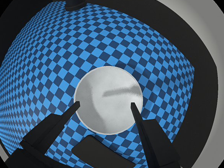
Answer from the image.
what depth is the bowl at (108, 99) at
Report lengths in millimeters. Number only.
Answer: 158
What is the distance between the camera and the phone at (101, 156)? Report lengths in millimeters. Number only.
Answer: 131
Estimate the camera's range to point (97, 117). Report lengths in millimeters. Number only.
Answer: 149
What is the distance between the camera and point (102, 65)? Report lengths in millimeters. Number only.
Answer: 172
